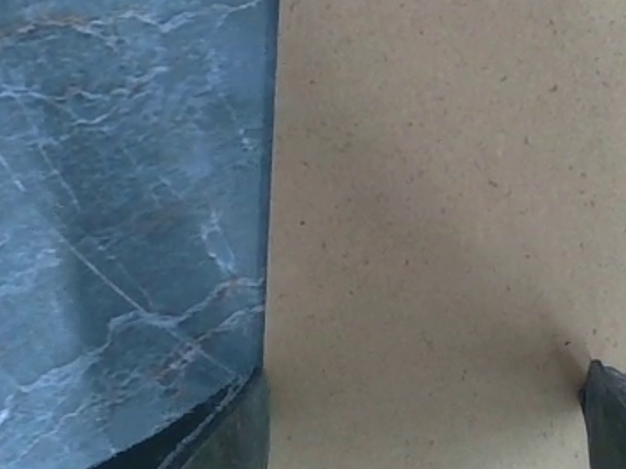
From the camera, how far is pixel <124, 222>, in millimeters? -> 146 mm or so.
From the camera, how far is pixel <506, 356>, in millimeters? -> 149 mm or so.
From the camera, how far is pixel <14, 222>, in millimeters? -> 144 mm or so.
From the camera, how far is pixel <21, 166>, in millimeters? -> 142 mm or so.
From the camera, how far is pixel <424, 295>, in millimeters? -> 148 mm or so.
